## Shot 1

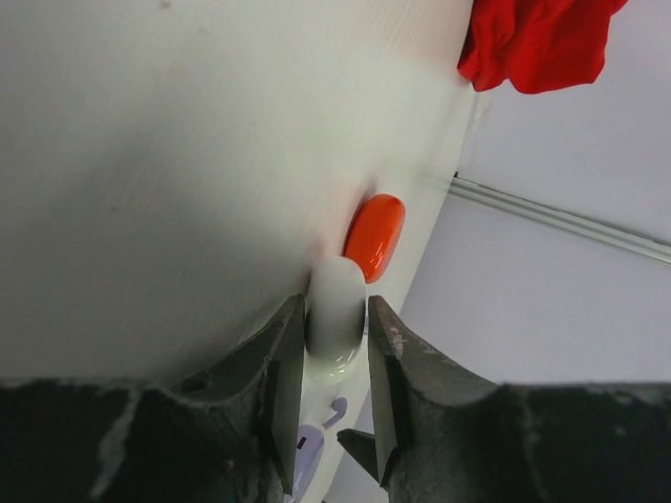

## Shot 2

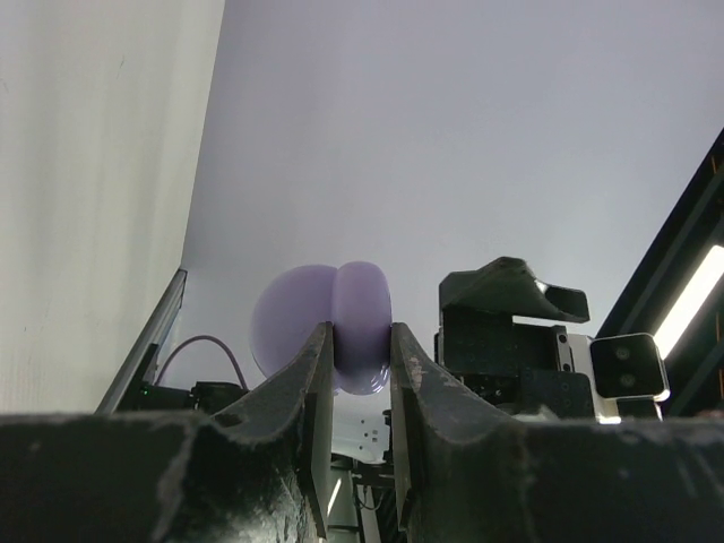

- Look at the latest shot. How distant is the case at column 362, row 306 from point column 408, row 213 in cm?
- 68.3 cm
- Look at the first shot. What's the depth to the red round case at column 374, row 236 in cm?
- 19.8 cm
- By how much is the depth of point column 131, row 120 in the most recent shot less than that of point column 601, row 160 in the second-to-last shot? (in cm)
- 33.3 cm
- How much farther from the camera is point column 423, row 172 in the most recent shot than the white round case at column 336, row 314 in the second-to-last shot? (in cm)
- 64.7 cm
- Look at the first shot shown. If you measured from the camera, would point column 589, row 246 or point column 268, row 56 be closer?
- Point column 268, row 56
